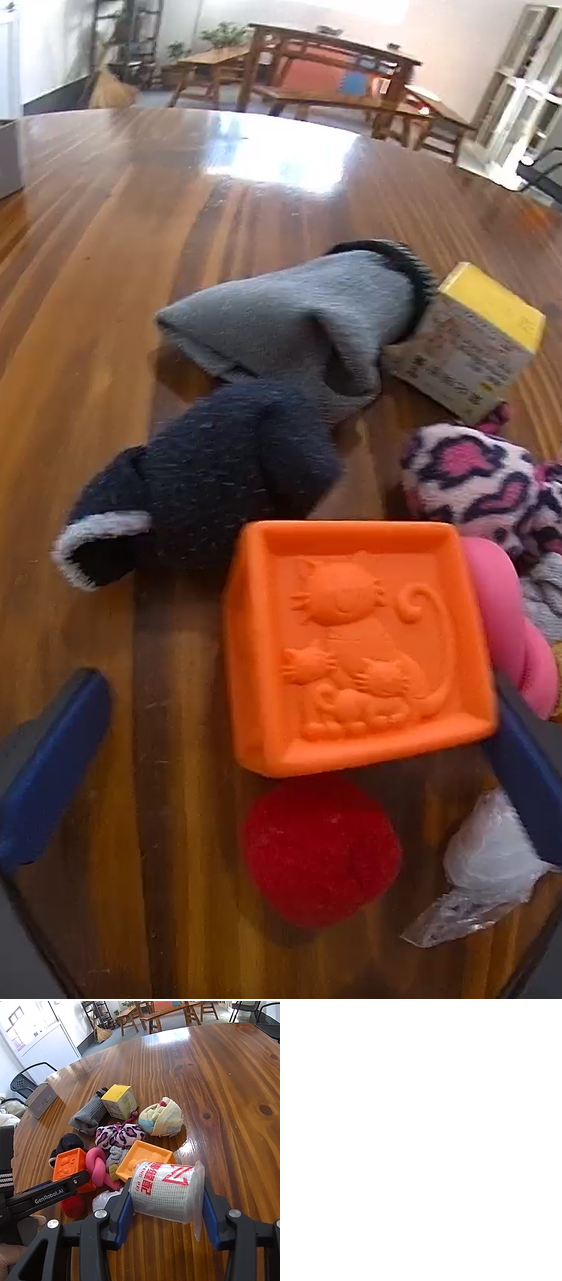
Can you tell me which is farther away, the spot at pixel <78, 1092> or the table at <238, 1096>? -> The spot at pixel <78, 1092>
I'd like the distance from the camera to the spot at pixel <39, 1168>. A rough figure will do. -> About 34 cm
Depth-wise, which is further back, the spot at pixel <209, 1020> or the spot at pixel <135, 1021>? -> The spot at pixel <135, 1021>
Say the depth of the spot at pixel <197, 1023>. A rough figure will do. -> About 212 cm
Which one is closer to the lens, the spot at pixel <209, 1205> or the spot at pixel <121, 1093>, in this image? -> The spot at pixel <209, 1205>
